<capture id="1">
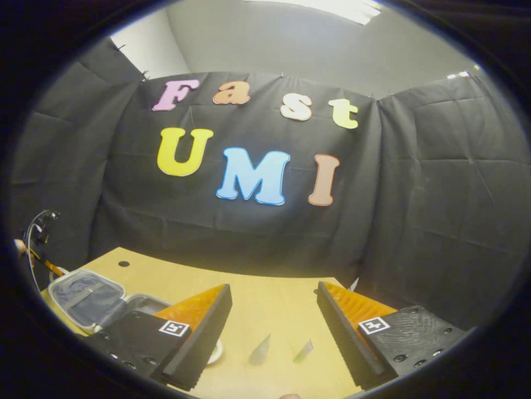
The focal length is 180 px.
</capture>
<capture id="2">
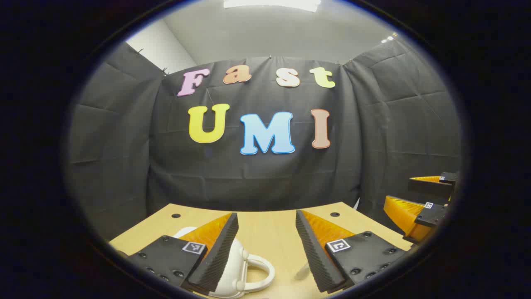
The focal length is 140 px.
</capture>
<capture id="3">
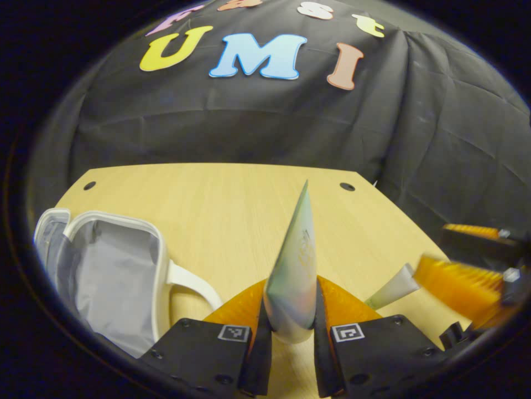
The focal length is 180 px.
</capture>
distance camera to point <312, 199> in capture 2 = 69.7 centimetres.
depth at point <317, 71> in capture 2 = 70.0 centimetres.
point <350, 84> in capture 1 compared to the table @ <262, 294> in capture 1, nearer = The table @ <262, 294> in capture 1.
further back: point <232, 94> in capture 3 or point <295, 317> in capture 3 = Point <232, 94> in capture 3.
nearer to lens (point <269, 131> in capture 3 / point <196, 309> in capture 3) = Point <196, 309> in capture 3.
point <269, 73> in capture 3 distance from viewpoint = 56.4 centimetres.
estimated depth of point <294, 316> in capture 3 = 6.9 centimetres.
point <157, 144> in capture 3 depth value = 66.4 centimetres.
